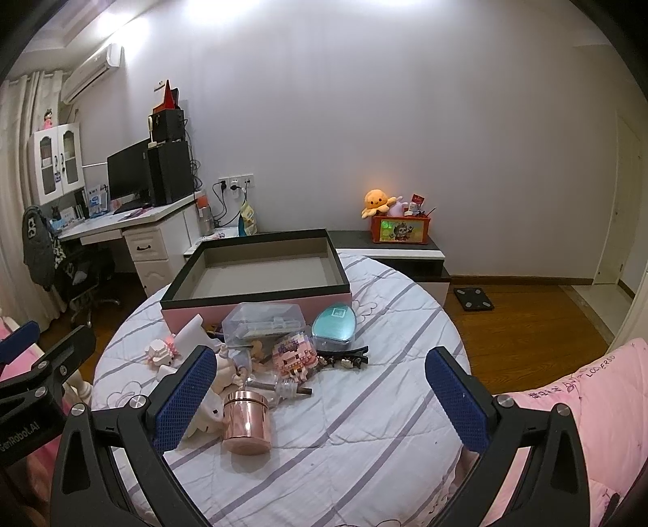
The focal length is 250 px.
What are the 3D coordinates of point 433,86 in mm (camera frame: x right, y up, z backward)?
(690, 1153, -1060)

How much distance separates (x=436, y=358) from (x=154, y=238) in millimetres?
1396

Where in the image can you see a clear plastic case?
(263, 324)

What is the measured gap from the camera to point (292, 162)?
139.5cm

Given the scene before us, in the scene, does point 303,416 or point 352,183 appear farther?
point 352,183

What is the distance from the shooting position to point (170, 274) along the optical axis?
122.6 cm

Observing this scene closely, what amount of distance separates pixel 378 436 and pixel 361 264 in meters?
0.348

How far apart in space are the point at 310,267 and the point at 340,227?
1129mm

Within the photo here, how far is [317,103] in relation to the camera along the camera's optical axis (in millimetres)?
1202

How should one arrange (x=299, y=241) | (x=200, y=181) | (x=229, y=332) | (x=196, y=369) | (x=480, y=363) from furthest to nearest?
(x=200, y=181) > (x=480, y=363) > (x=299, y=241) > (x=229, y=332) > (x=196, y=369)

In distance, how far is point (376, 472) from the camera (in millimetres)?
167

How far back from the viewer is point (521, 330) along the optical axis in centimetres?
120.5

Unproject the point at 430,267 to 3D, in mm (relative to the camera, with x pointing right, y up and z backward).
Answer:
(608, 57, -1271)

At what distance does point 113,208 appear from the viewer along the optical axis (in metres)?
1.541

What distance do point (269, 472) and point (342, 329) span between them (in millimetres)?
183

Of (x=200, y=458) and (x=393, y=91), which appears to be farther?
(x=393, y=91)

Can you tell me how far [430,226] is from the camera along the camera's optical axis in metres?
1.511

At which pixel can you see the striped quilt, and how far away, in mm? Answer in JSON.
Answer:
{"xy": [364, 425], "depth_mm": 213}

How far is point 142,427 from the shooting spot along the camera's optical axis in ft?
0.161
